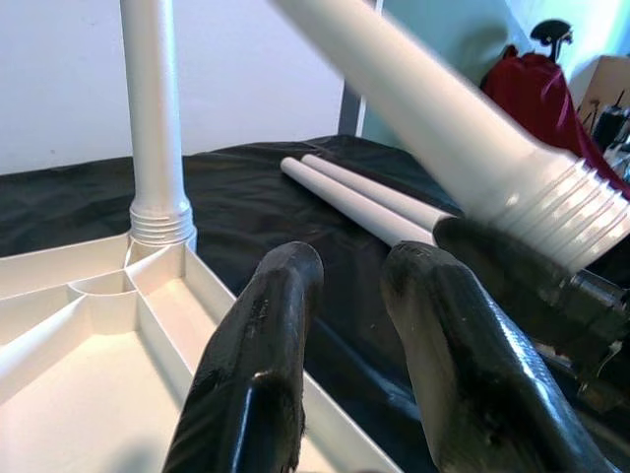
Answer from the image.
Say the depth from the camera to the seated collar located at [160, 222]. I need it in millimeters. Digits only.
335
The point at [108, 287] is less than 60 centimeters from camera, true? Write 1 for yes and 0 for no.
1
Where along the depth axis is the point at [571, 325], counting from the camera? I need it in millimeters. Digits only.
156
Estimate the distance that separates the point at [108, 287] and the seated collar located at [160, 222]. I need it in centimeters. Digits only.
6.8
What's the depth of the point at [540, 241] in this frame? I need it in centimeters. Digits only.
16.1
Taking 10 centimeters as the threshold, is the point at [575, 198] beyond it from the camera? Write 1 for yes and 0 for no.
1
